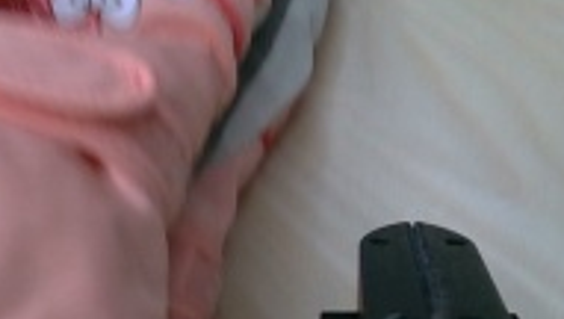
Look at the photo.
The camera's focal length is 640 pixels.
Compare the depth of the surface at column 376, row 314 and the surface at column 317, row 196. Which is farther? Comparing the surface at column 376, row 314 with the surface at column 317, row 196, the object at greater depth is the surface at column 317, row 196.
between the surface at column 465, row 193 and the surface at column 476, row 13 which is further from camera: In this photo, of the surface at column 465, row 193 and the surface at column 476, row 13, the more distant one is the surface at column 476, row 13.
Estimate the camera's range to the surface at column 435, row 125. The surface at column 435, row 125 sits 19.7 cm from the camera.
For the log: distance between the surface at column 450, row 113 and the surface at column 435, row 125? Between the surface at column 450, row 113 and the surface at column 435, row 125, the distance is 0.7 cm.
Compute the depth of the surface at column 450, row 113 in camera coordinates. From the viewpoint of this photo, the surface at column 450, row 113 is 19.9 cm away.
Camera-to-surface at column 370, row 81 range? The depth at the surface at column 370, row 81 is 21.1 cm.
